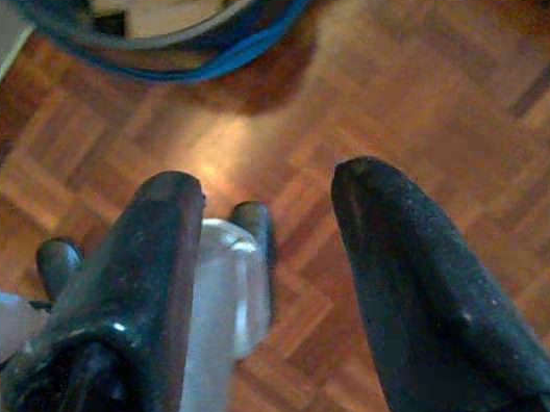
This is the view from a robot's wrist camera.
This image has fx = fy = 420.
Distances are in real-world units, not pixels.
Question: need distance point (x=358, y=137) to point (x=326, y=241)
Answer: Around 16.0 centimeters

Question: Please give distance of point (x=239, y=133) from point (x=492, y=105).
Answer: Around 36.0 centimeters

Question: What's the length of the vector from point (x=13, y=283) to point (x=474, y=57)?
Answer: Around 78.8 centimeters

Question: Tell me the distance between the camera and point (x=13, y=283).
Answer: Around 68.1 centimeters

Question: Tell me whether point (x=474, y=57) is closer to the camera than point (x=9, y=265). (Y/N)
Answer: Y

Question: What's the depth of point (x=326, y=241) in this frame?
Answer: Around 63.4 centimeters

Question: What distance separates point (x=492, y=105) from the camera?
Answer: Around 59.5 centimeters

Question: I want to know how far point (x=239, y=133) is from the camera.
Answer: Around 61.8 centimeters

